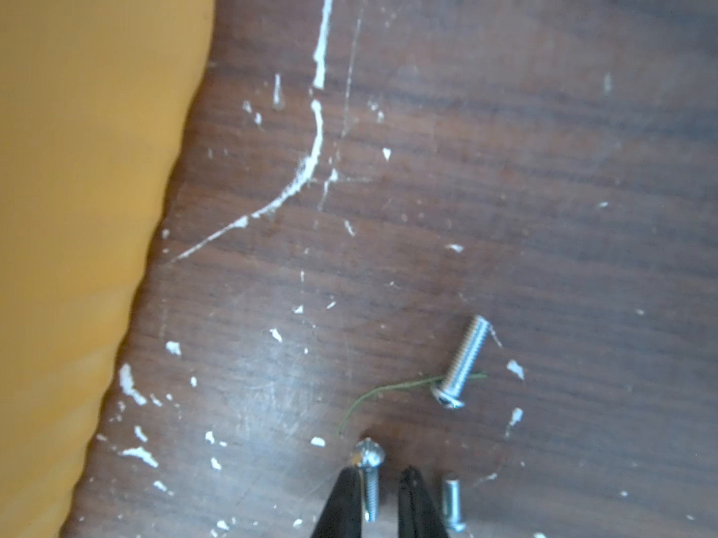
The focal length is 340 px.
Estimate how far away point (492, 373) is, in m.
0.093
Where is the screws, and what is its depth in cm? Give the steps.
Position in the image: (463, 361)
Edge pixels: (442, 404), (489, 324)
Apparent size = √((489 - 442)² + (404 - 324)²) = 93 px
Real size ≈ 2.3 cm
Depth = focal length · real size / apparent size = 340 · 2.3 / 93 = 8.4 cm
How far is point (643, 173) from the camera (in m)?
0.082
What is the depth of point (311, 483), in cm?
10.4
